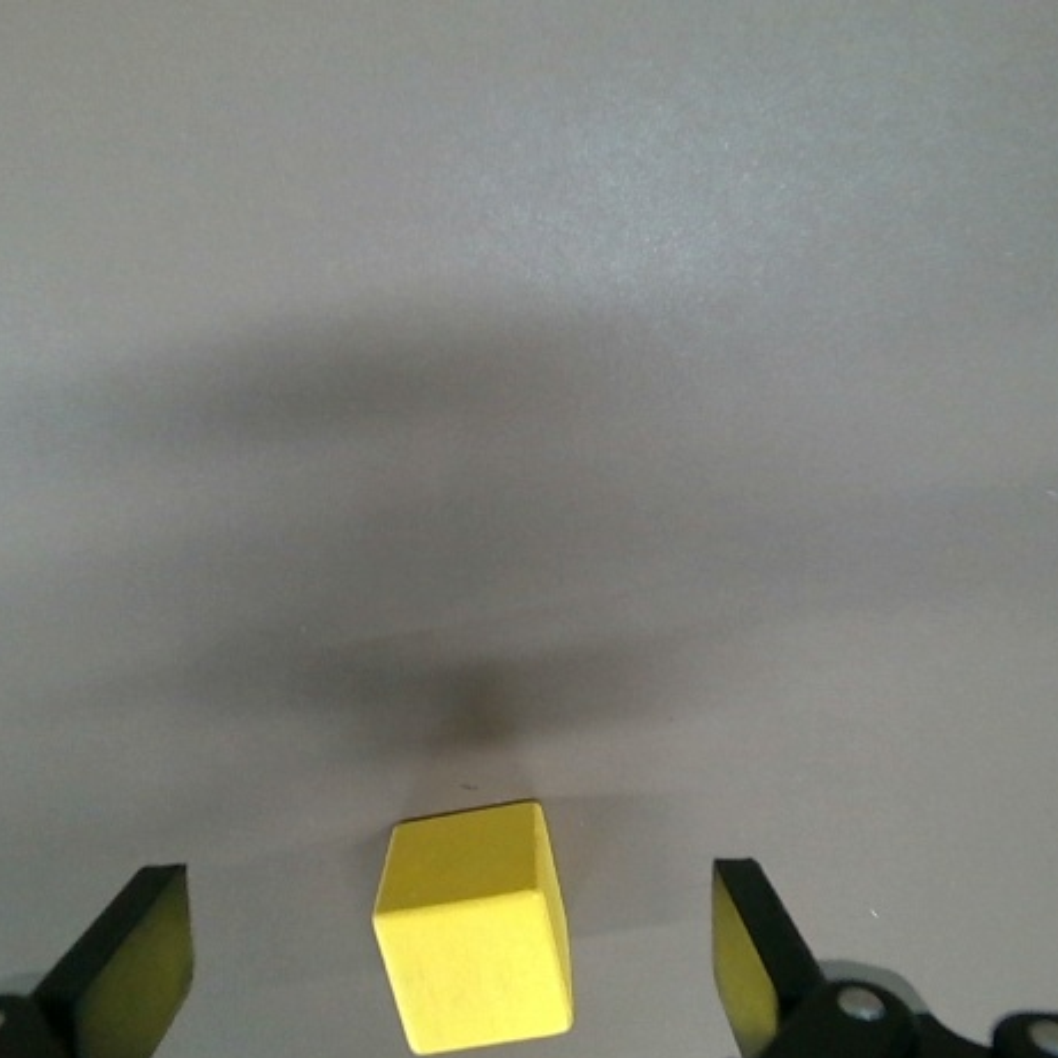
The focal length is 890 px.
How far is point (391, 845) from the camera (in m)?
0.28
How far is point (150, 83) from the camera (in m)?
0.24
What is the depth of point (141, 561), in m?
0.27
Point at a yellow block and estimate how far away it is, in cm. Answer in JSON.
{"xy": [467, 916], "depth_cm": 24.8}
